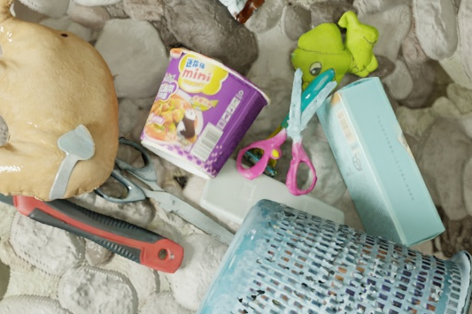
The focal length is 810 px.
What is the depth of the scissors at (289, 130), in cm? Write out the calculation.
Opposite edges: (328, 69), (302, 195)
Actual span across the view ≈ 12.9 cm
Span in the image = √((328 - 302)² + (195 - 69)²) = 129 px
Distance from the camera = focal length · actual span / span in the image = 810 · 12.9 / 129 = 81.0 cm
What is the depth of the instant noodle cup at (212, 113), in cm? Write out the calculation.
Opposite edges: (226, 65), (169, 162)
Actual span across the view ≈ 11.0 cm
Span in the image = √((226 - 169)² + (162 - 65)²) = 113 px
Distance from the camera = focal length · actual span / span in the image = 810 · 11.0 / 113 = 78.8 cm
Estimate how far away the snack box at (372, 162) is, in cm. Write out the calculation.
Opposite edges: (344, 86), (412, 245)
Actual span across the view ≈ 17.9 cm
Span in the image = √((412 - 344)² + (245 - 86)²) = 173 px
Distance from the camera = focal length · actual span / span in the image = 810 · 17.9 / 173 = 83.8 cm
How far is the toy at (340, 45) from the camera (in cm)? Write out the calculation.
Opposite edges: (291, 61), (377, 61)
Actual span across the view ≈ 9.4 cm
Span in the image = 377 - 291 = 86 px
Distance from the camera = focal length · actual span / span in the image = 810 · 9.4 / 86 = 88.5 cm
